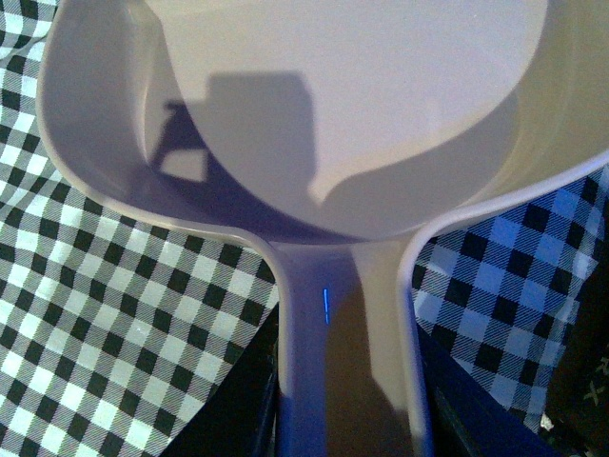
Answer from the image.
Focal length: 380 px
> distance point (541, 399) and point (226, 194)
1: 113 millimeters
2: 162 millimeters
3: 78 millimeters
2
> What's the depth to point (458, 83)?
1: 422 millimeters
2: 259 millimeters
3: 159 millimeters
3
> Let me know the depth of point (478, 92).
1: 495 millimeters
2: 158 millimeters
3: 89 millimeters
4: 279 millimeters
2
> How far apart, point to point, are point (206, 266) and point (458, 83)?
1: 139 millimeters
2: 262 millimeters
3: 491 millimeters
1
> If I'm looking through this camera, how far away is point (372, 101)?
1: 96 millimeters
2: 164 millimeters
2
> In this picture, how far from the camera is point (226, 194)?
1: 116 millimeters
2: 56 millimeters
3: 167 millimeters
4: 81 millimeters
3
